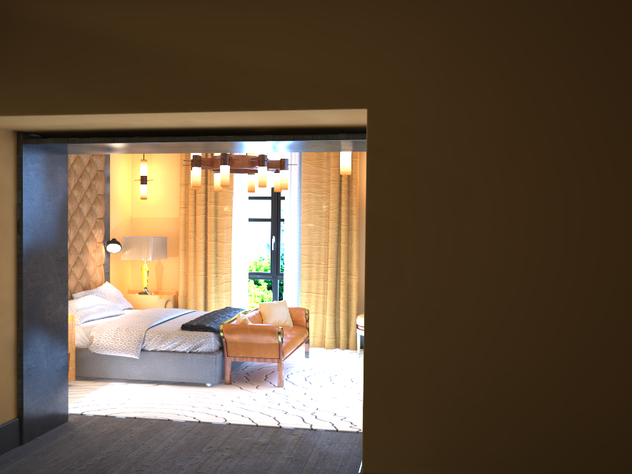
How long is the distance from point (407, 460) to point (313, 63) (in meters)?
2.24

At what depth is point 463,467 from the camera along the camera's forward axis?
3.39 metres

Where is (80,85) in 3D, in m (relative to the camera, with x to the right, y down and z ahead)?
(-1.39, -0.89, 3.74)

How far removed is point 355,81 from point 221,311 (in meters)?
4.24

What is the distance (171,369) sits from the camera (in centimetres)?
613

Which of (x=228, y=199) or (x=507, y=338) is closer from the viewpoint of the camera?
(x=507, y=338)

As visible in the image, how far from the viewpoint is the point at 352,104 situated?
11.4 ft

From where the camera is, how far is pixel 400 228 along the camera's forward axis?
344cm

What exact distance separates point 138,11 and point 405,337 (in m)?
2.40

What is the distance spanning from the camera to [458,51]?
3.38 metres

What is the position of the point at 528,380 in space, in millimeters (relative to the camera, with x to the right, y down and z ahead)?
(1121, 759, 3334)

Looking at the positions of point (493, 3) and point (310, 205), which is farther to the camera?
point (310, 205)

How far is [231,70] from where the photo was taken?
3.59 metres

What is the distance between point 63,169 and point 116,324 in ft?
6.66

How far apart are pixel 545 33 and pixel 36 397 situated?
13.5 ft

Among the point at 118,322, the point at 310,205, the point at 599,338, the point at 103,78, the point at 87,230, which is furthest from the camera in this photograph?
the point at 310,205

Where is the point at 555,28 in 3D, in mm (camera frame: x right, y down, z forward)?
(1237, -1078, 3301)

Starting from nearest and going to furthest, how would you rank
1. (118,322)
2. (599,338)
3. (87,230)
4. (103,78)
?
(599,338) < (103,78) < (118,322) < (87,230)

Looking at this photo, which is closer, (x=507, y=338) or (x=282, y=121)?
(x=507, y=338)

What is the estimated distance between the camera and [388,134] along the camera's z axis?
3446mm

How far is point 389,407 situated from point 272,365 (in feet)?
12.4

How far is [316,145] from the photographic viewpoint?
14.1 ft

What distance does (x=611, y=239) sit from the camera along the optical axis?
10.7 feet
